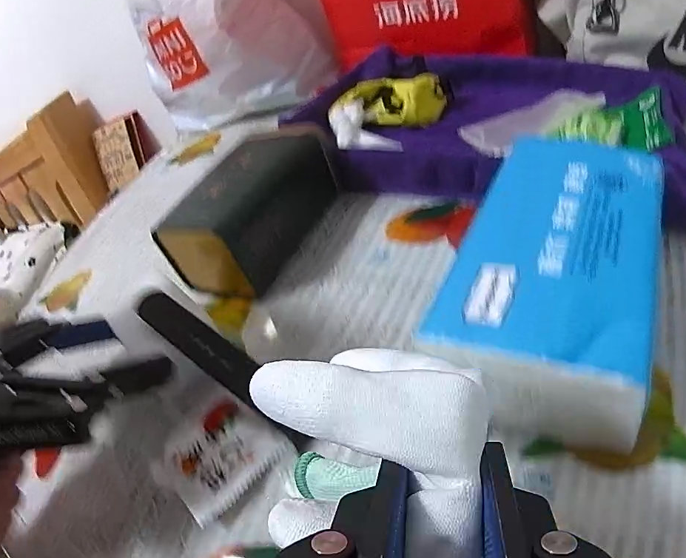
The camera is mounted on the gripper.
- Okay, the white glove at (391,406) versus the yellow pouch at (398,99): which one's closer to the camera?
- The white glove
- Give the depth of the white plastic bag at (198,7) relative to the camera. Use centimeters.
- Approximately 43.9cm
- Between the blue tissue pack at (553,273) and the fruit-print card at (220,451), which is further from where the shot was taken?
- The fruit-print card
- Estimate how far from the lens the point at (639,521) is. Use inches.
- Approximately 5.1in
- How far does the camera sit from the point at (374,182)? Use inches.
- Approximately 13.2in
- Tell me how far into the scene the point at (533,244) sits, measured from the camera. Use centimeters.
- Approximately 17.4cm
